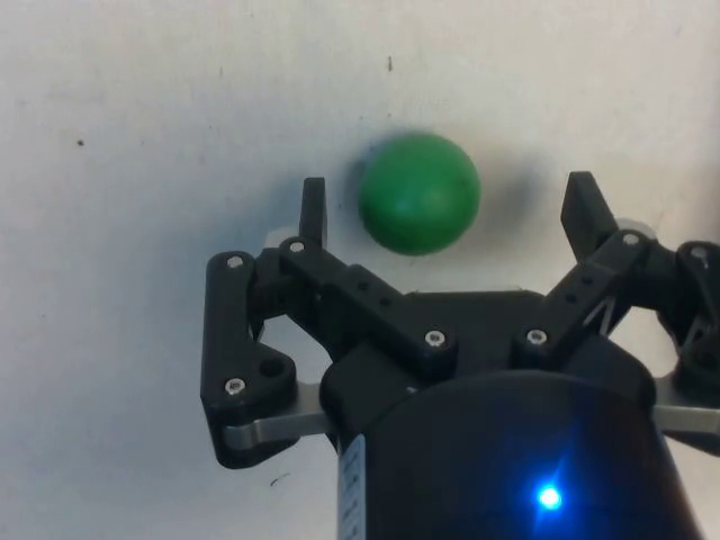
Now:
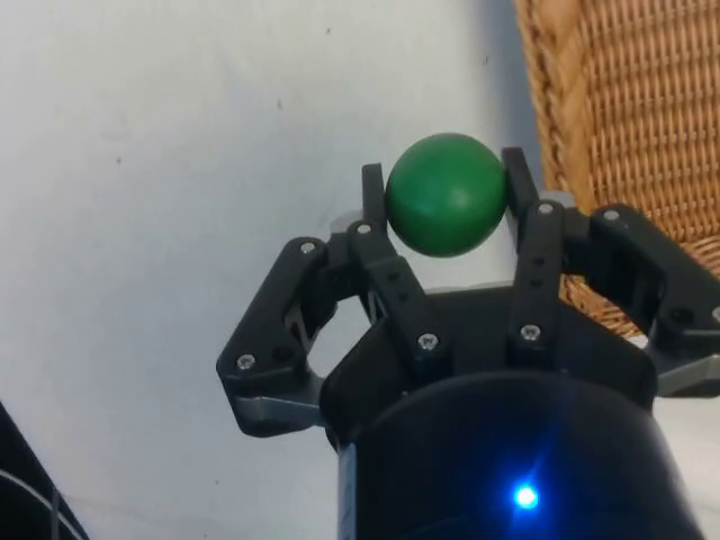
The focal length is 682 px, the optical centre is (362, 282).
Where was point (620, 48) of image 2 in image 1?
out of view
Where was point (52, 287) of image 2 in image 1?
out of view
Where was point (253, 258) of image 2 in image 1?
hidden
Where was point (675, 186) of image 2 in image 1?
out of view
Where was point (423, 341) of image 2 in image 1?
moved
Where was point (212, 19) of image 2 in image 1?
out of view
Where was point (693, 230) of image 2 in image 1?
out of view
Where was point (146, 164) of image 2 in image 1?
[123, 148]
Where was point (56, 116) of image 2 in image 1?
out of view
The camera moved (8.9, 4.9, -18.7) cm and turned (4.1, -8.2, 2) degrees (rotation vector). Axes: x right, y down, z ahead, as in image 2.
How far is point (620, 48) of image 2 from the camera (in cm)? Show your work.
In image 1: out of view, so can't triangulate
Depth by eye ≈ 38.4 cm
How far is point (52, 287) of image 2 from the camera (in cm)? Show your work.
In image 1: out of view, so can't triangulate
Depth by eye ≈ 51.0 cm
